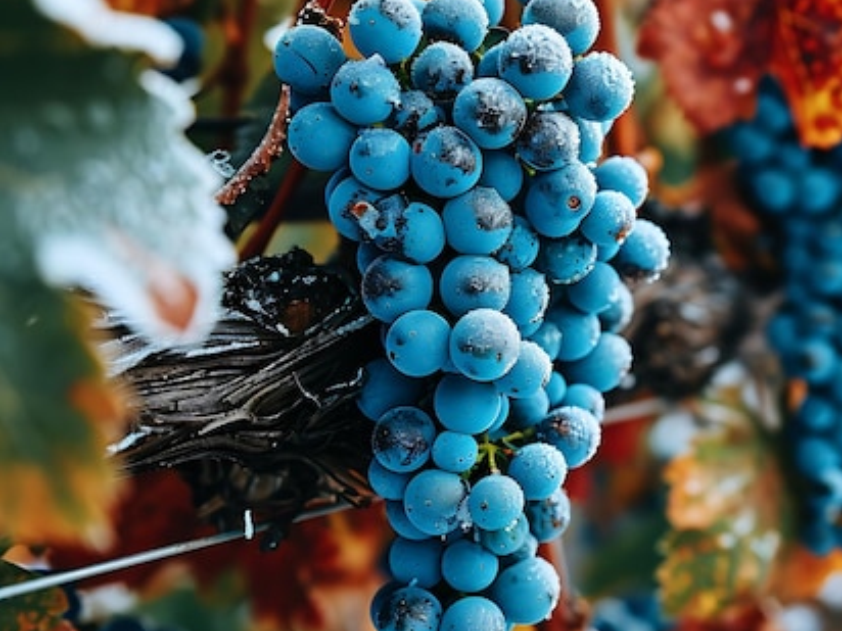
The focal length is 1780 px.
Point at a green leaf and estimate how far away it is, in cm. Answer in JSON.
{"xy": [724, 515], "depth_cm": 48.2}
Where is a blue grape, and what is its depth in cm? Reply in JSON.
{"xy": [565, 15], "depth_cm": 35.6}
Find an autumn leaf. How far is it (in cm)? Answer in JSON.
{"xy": [769, 21], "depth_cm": 46.2}
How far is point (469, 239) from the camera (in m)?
0.35
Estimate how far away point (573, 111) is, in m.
0.35
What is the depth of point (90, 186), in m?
0.30
